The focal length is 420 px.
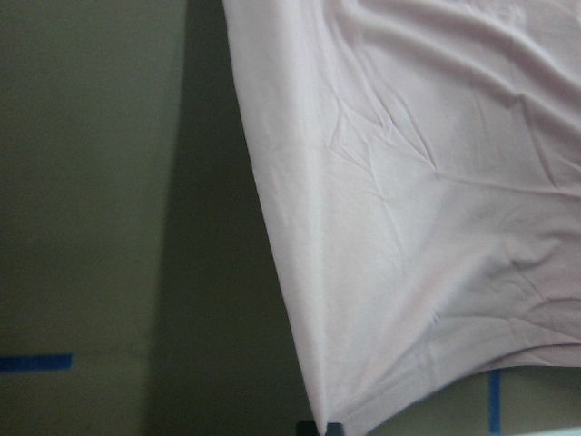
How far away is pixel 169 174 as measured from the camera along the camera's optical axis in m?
0.280

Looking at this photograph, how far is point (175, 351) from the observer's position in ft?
0.910

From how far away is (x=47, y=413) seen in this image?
0.261 m

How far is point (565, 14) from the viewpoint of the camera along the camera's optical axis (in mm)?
348

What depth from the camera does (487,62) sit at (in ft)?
1.077

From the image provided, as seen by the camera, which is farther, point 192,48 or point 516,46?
point 516,46

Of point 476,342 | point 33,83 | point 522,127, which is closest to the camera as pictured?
point 33,83

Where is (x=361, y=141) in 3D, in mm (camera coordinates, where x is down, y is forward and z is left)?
(-55, 295, -49)

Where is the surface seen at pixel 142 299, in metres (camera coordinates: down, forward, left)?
(0.051, 0.274, 0.097)

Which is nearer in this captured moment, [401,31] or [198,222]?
[198,222]

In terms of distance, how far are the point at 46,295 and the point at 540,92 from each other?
38.8cm

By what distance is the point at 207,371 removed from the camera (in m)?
0.281

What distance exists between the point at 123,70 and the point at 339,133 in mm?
148

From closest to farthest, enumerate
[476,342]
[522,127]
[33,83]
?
[33,83] → [476,342] → [522,127]

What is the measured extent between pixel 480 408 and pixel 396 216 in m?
0.163

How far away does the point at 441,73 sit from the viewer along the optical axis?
12.60 inches

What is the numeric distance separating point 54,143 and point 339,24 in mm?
207

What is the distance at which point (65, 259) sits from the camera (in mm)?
265

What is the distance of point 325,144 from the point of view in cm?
28.3

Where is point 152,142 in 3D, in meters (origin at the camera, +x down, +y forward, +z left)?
(-0.052, 0.278, 0.092)

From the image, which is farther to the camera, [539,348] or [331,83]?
[539,348]

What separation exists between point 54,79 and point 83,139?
0.042 metres

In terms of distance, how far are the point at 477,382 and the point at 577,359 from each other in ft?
0.274
